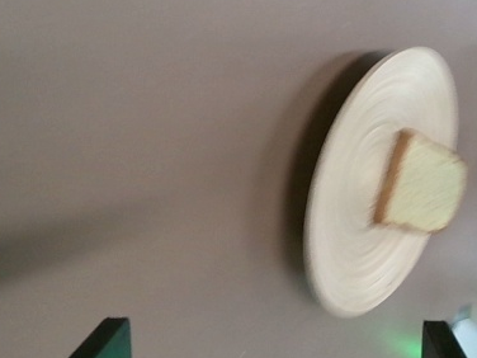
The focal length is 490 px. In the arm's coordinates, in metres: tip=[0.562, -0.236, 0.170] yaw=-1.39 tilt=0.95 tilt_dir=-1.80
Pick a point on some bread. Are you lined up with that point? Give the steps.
Bread: at (425, 177)
Spot straight below the gripper: (31, 183)
Error right in the picture ≈ 0.402 m
Error up in the picture ≈ -0.154 m
Picture right, in the arm's axes = (cos(yaw), sin(yaw)) = (cos(-1.39), sin(-1.39)) = (0.180, -0.984)
Picture up, in the arm's axes = (-sin(yaw), cos(yaw)) = (0.984, 0.180)
Move = error right · picture right + error up · picture up = 0.402 · (0.180, -0.984) + (-0.154) · (0.984, 0.180) = (-0.079, -0.423) m
Goal = tip + move = (0.562, -0.236) + (-0.079, -0.423) = (0.483, -0.659) m
Distance to move = √((-0.079)² + (-0.423)²) = 0.430 m
Lined up (within 0.02 m)? 0.430 ≥ 0.02, so no
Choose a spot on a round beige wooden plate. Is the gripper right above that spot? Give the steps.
Round beige wooden plate: at (358, 259)
Spot straight below the gripper: (31, 183)
Error right in the picture ≈ 0.290 m
Error up in the picture ≈ -0.216 m
Picture right, in the arm's axes = (cos(yaw), sin(yaw)) = (cos(-1.39), sin(-1.39)) = (0.180, -0.984)
Picture up, in the arm's axes = (-sin(yaw), cos(yaw)) = (0.984, 0.180)
Move = error right · picture right + error up · picture up = 0.290 · (0.180, -0.984) + (-0.216) · (0.984, 0.180) = (-0.160, -0.324) m
Goal = tip + move = (0.562, -0.236) + (-0.160, -0.324) = (0.402, -0.560) m
Distance to move = √((-0.160)² + (-0.324)²) = 0.361 m
Lined up (within 0.02 m)? 0.361 ≥ 0.02, so no
